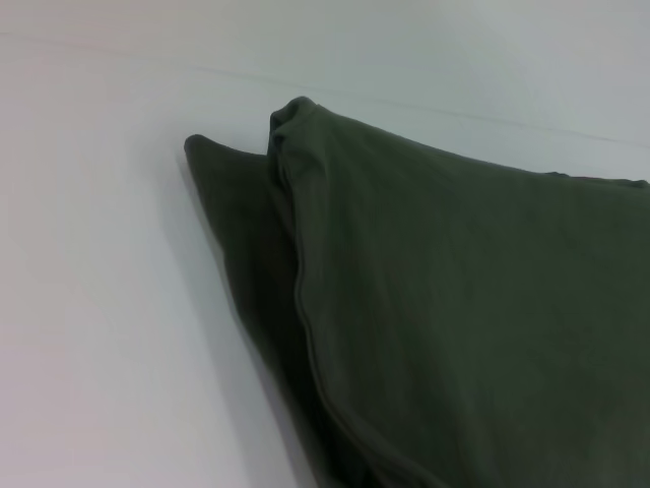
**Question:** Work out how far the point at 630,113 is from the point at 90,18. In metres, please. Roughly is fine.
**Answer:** 0.49

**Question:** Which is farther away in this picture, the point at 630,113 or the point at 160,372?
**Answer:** point at 630,113

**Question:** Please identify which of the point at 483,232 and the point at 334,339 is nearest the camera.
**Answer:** point at 334,339

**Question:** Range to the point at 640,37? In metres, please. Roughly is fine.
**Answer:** 0.80

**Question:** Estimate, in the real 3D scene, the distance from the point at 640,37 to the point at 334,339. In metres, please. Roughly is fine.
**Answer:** 0.76

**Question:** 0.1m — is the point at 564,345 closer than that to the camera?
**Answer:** no

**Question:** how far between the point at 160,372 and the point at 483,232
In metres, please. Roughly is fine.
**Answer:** 0.19

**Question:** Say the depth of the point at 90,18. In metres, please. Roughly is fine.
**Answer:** 0.34

